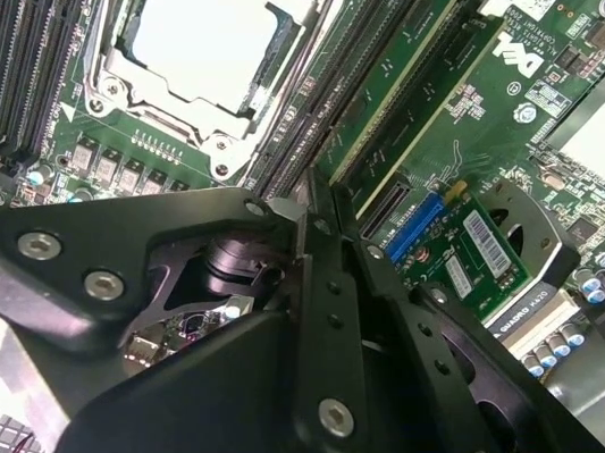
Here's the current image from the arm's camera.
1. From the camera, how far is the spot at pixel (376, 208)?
Roughly 192 millimeters from the viewpoint.
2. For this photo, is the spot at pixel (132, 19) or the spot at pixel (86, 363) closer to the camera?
It looks like the spot at pixel (86, 363) is nearer.
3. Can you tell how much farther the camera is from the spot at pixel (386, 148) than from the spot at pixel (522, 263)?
Just about 31 millimeters.
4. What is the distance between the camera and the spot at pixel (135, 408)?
60 millimeters, roughly.
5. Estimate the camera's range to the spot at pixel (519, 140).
Maybe 184 millimeters.
